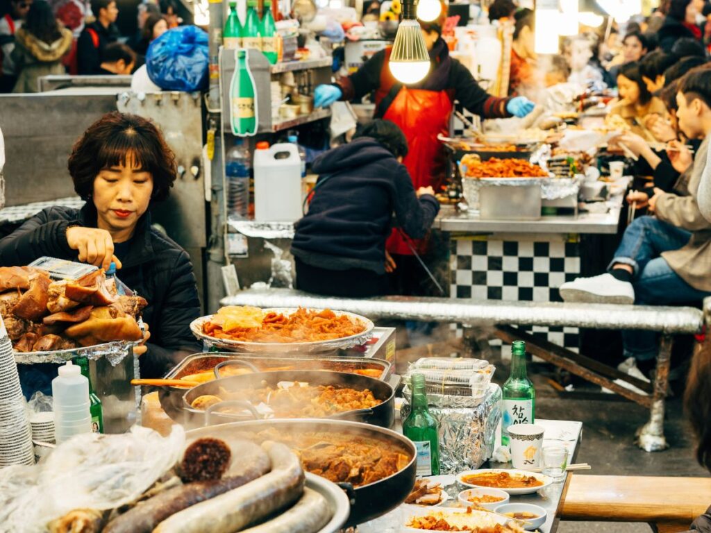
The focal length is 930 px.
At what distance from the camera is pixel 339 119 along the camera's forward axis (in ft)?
27.5

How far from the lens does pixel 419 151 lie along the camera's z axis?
787 centimetres

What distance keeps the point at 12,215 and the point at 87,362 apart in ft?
12.6

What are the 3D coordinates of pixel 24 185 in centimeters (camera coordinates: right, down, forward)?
(-238, -58, 668)

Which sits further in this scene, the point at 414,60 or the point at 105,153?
the point at 414,60

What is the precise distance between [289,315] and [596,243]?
456 centimetres

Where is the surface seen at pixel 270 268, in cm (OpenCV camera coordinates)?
(-61, 1, 670)

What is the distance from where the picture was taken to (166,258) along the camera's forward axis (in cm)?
393

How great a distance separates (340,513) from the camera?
5.41ft

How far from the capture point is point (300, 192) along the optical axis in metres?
6.80

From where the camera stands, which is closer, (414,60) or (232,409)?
(232,409)

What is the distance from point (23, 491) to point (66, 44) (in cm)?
1027

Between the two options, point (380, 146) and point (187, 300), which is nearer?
point (187, 300)

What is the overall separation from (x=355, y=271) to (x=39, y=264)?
11.4ft

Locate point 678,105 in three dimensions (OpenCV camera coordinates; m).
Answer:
(2.33, -1.16, 6.70)

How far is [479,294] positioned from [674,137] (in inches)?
86.2

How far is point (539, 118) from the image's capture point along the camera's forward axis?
8.62 metres

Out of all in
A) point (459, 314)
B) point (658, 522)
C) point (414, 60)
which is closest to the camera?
point (658, 522)

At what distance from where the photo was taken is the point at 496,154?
6859 millimetres

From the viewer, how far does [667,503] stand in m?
3.28

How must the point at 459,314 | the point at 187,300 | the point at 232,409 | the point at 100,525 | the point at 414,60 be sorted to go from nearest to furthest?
the point at 100,525 → the point at 232,409 → the point at 187,300 → the point at 414,60 → the point at 459,314

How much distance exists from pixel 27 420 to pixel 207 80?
4687 millimetres

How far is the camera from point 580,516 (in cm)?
325
